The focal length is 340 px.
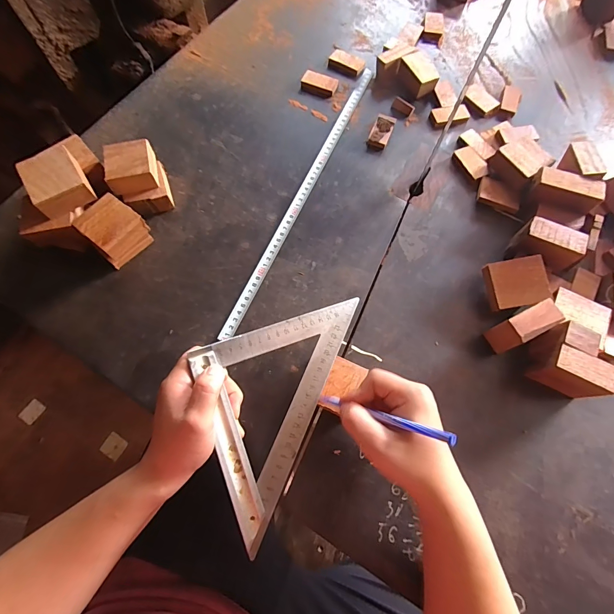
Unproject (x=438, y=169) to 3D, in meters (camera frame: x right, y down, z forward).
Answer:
(0.192, -0.201, 0.494)

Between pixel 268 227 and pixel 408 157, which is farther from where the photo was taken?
pixel 408 157

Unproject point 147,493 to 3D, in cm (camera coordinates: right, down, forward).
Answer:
(-13.8, 16.1, 29.2)

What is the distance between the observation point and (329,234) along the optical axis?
450mm

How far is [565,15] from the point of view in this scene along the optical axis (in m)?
0.625

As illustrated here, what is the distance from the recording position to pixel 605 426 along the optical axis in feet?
1.225

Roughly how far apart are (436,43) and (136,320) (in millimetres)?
662

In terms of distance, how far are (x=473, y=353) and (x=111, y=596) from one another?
1.623 feet

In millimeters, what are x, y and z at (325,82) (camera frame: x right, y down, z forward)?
(30, -354, 533)

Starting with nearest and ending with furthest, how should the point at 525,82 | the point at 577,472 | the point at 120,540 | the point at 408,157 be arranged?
the point at 120,540, the point at 577,472, the point at 408,157, the point at 525,82

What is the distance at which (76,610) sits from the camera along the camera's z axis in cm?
30.8

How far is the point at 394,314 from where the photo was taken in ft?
1.357

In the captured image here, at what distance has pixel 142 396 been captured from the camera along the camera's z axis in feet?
1.221

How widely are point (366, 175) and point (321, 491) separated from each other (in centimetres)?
41.0

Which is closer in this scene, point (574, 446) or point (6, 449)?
point (574, 446)

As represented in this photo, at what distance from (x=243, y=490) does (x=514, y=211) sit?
0.478 m

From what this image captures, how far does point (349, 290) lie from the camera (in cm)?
42.5

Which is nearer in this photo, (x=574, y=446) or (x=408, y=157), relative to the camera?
(x=574, y=446)

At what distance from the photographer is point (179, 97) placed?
20.54 inches

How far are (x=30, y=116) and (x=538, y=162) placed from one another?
1408 mm

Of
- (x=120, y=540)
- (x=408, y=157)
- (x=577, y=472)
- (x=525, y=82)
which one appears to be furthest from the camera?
(x=525, y=82)

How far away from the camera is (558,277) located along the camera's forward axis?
0.427 metres

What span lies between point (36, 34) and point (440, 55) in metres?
0.689
